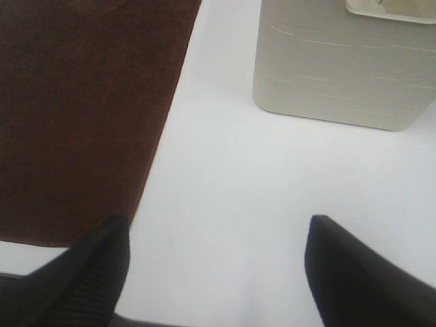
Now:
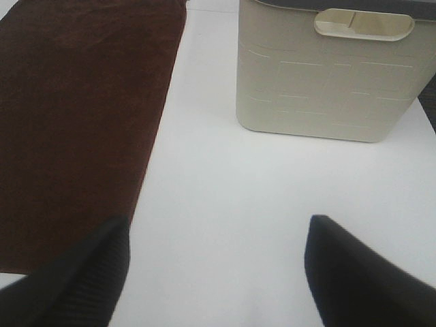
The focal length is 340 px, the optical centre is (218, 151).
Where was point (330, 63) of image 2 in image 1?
[358, 44]
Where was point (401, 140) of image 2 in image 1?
[425, 130]
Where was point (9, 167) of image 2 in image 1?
[20, 136]
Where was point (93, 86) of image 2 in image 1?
[106, 56]
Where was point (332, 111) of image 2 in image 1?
[355, 96]
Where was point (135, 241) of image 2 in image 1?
[143, 219]
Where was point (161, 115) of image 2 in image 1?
[175, 90]
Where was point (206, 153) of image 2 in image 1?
[218, 133]
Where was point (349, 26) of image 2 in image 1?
[380, 3]
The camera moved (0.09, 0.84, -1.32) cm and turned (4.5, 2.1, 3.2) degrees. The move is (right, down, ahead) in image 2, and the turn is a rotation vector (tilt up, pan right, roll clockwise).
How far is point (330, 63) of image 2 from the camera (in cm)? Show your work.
Match in image 1: (358, 44)
Lens distortion: small
Without the rotation = (358, 44) rotated by (-4.5, -2.1, -3.2) degrees = (336, 67)
Parallax in x = 336 - 330 = 6 px, too small to triangulate
Depth by eye ≈ 34.8 cm
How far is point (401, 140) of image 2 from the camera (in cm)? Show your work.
Match in image 1: (425, 130)
Lens distortion: small
Without the rotation = (425, 130) rotated by (-4.5, -2.1, -3.2) degrees = (407, 146)
Parallax in x = 407 - 401 = 6 px, too small to triangulate
Depth by eye ≈ 46.0 cm
